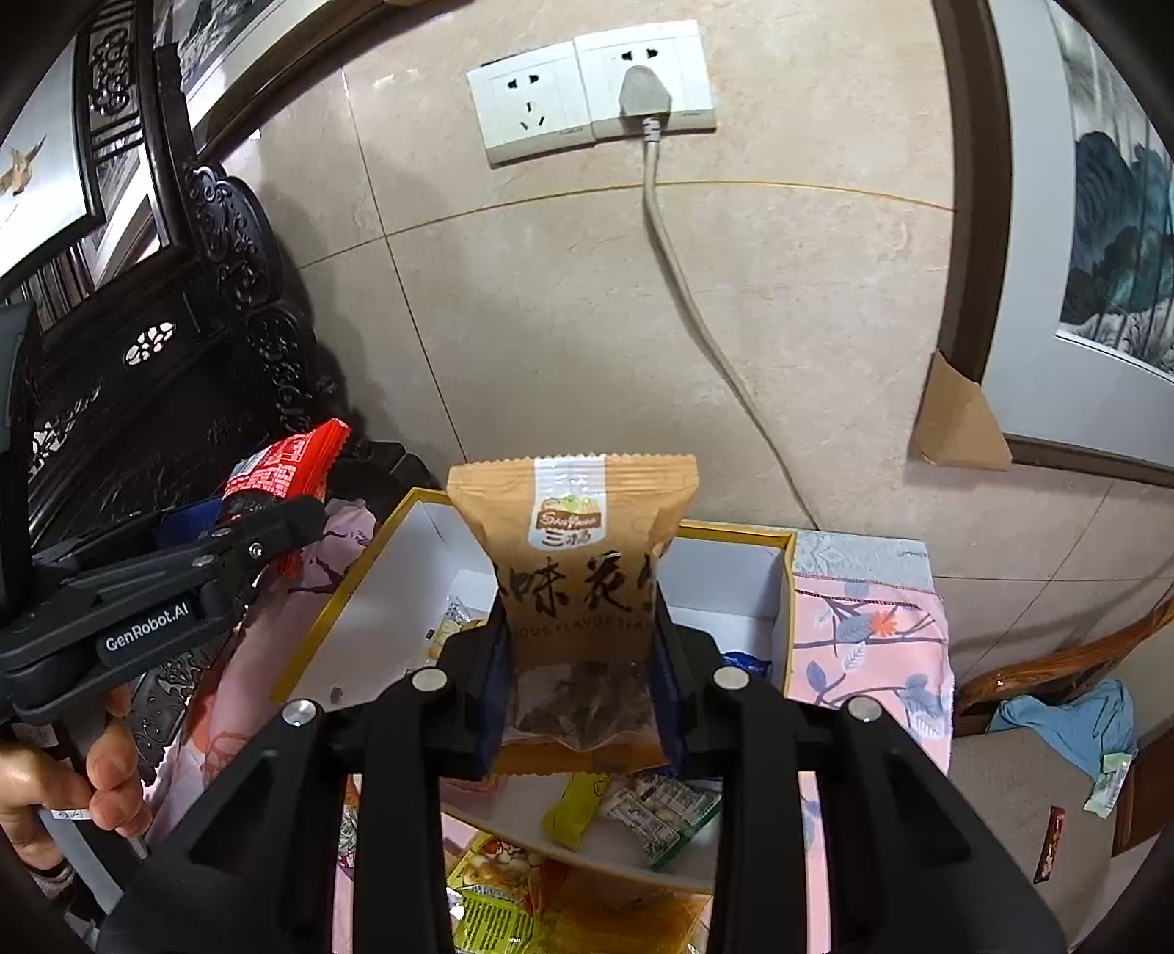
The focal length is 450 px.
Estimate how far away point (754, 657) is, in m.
0.328
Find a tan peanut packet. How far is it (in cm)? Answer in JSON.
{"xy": [572, 534], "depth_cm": 10.1}
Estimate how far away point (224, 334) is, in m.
0.367
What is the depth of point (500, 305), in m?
0.370
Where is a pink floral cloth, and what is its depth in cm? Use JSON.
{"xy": [862, 637], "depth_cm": 31.9}
